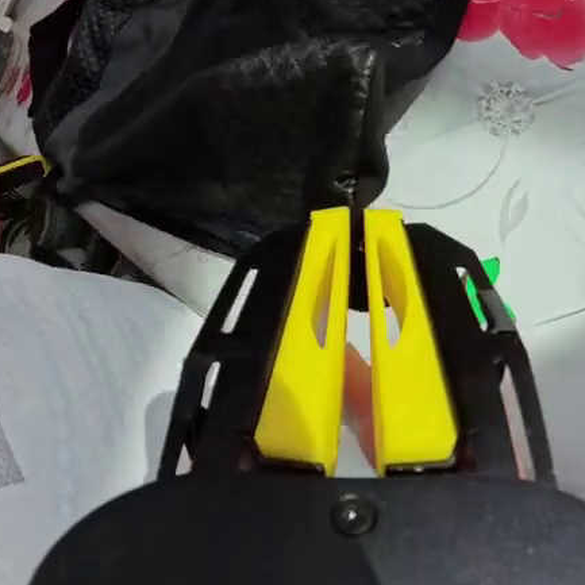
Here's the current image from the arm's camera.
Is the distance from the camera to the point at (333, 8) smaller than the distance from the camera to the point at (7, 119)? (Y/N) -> Y
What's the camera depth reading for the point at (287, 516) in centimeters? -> 5.1 cm
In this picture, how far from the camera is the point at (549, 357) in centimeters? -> 20.2 cm
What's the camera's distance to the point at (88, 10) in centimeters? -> 43.9 cm
